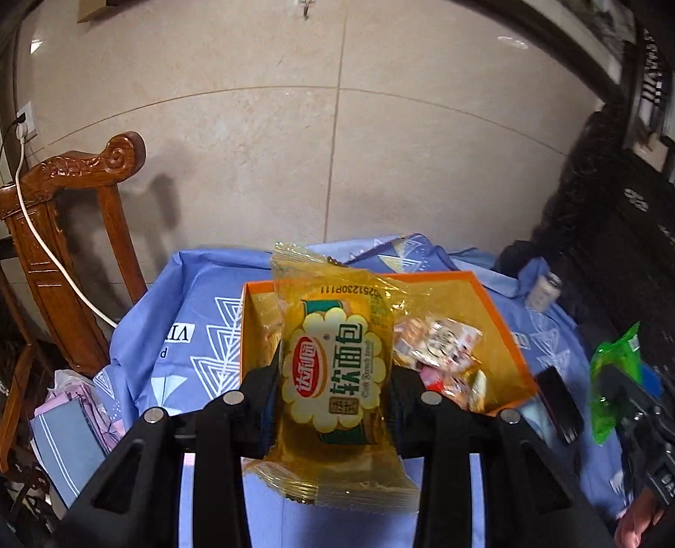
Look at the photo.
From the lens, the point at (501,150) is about 40.2 centimeters away.
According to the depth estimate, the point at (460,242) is 55.4 centimeters from the camera.
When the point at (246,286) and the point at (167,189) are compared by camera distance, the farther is the point at (167,189).
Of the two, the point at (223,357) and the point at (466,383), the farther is the point at (223,357).
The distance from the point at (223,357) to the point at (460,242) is 52.0 centimeters.
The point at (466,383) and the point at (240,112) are 50.3 centimeters apart.
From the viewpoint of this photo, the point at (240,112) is 33.3 centimeters away.
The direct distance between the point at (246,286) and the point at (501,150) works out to 49.6 centimeters.
